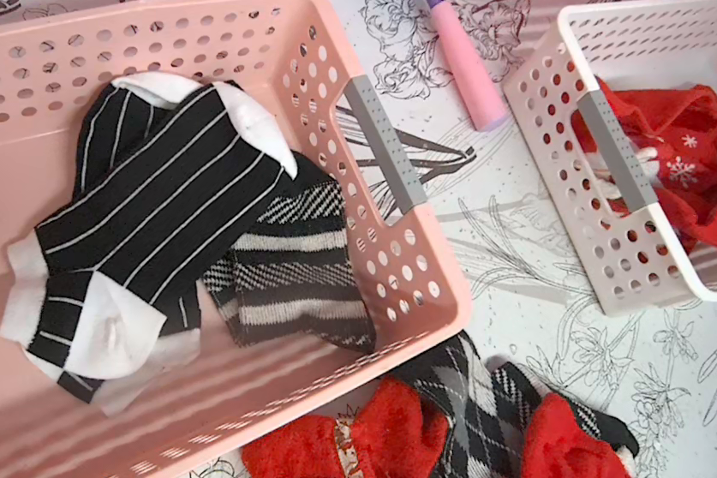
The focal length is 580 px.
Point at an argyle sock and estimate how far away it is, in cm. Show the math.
Pixel: (283, 286)
Endpoints: (203, 284), (347, 250)
Apparent span = √((347 - 203)² + (284 - 250)²) = 148 px
Real span ≈ 9.2 cm
Depth = focal length · real span / apparent span = 580 · 9.2 / 148 = 36.1 cm
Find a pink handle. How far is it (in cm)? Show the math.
Pixel: (483, 100)
Endpoints: (441, 2), (494, 127)
Apparent span = √((494 - 441)² + (127 - 2)²) = 136 px
Real span ≈ 10.4 cm
Depth = focal length · real span / apparent span = 580 · 10.4 / 136 = 44.4 cm
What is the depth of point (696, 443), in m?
0.411
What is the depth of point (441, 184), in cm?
42.9
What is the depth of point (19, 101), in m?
0.325
